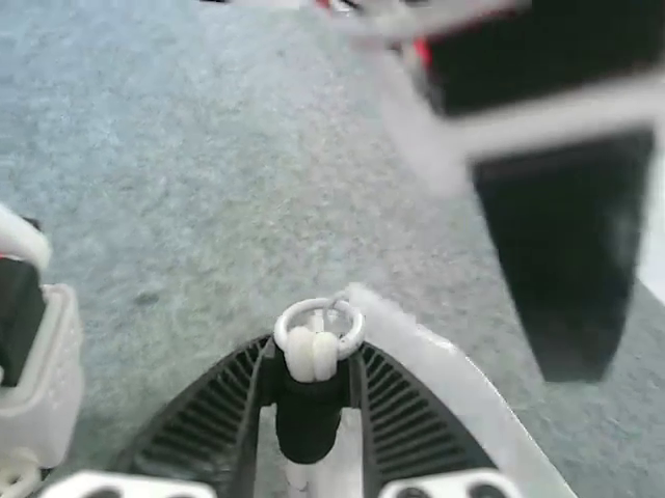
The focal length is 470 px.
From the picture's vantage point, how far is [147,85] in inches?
17.20

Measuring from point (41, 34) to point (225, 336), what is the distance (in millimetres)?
360

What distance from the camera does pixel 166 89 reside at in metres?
0.442

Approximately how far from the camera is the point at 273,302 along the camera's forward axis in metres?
0.323

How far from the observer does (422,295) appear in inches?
14.33

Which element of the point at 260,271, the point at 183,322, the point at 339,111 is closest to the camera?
the point at 183,322

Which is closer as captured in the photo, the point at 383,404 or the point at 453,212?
the point at 383,404

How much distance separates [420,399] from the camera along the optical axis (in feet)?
0.325

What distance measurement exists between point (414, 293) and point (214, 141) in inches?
8.66

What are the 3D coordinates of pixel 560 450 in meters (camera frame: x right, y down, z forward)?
(0.144, 0.134, 0.312)

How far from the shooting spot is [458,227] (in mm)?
434

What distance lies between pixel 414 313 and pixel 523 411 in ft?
0.323

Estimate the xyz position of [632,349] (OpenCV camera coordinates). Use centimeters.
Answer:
(24.3, 8.4, 39.6)

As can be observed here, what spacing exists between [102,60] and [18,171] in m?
0.167

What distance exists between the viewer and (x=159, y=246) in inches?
12.86

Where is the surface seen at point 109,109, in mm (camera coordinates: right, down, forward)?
(-199, -119, 401)

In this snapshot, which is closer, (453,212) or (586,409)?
(586,409)

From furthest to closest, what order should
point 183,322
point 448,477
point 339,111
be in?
1. point 339,111
2. point 183,322
3. point 448,477

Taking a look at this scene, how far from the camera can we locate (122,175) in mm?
357

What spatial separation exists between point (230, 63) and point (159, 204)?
0.225 metres

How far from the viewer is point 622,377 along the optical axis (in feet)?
1.222

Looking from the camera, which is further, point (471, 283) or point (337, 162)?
point (337, 162)

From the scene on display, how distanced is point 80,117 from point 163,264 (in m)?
0.162
